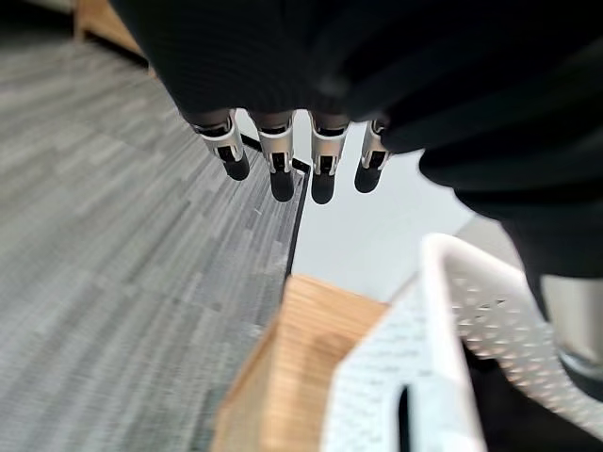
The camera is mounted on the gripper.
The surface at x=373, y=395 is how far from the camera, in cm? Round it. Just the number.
18
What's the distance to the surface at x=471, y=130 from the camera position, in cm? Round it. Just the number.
7
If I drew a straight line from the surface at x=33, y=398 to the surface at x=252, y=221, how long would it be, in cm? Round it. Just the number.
65
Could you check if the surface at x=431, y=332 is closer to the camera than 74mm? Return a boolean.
false
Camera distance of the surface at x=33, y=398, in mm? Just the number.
451
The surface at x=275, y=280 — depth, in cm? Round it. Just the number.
83
